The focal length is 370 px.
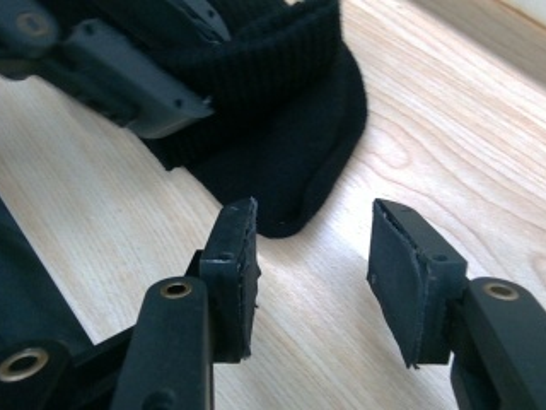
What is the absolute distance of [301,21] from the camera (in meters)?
0.12

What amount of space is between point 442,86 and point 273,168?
7.8 centimetres

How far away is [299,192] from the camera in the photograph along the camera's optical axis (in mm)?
143

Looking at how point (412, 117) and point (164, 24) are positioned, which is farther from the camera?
point (412, 117)

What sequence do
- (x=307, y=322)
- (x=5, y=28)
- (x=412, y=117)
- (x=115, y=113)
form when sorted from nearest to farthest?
(x=5, y=28)
(x=115, y=113)
(x=307, y=322)
(x=412, y=117)

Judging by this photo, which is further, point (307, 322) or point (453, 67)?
point (453, 67)

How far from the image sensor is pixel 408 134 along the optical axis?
0.480ft

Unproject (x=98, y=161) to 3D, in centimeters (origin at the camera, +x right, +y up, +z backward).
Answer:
(-7.7, 1.9, -16.5)

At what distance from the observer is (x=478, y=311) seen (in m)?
0.06

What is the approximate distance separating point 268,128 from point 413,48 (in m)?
0.07

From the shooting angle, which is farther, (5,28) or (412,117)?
(412,117)

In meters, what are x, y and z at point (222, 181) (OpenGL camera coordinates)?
(-0.020, 0.009, -0.150)

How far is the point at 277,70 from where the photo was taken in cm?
12.9

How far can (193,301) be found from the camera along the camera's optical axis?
0.07 metres

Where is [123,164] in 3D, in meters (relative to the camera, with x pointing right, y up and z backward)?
(-0.065, 0.017, -0.162)

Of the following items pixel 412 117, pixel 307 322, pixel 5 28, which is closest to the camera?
pixel 5 28

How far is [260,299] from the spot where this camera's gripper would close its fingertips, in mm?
39

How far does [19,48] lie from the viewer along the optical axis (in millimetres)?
82

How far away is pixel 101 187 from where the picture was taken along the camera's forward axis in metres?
0.16

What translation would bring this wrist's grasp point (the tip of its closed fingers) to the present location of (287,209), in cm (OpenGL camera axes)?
(-0.6, 0.5, -3.0)

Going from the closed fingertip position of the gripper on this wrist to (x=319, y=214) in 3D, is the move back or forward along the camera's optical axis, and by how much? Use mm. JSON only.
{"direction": "forward", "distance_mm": 29}

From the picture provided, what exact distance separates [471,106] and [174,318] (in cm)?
14.0

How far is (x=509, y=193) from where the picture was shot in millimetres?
132

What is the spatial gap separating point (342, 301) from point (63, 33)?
0.372ft

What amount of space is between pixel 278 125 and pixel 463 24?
0.309 feet

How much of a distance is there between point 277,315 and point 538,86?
0.446ft

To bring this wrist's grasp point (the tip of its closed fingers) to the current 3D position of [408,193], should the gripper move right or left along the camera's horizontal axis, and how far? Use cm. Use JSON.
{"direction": "right", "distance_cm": 3.9}
